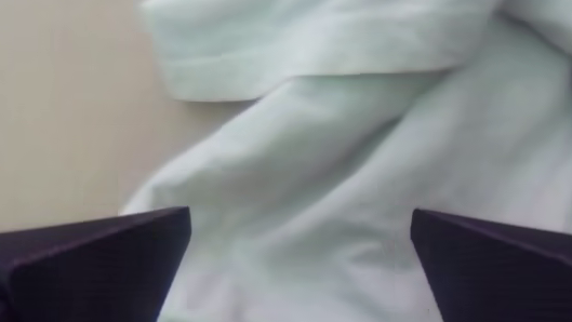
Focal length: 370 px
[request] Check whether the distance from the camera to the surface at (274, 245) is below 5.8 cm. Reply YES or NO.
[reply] NO
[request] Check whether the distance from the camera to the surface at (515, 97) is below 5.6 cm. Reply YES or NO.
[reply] NO
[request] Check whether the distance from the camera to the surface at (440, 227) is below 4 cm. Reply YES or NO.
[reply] NO
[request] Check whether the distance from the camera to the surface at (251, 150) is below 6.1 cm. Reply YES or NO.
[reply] NO
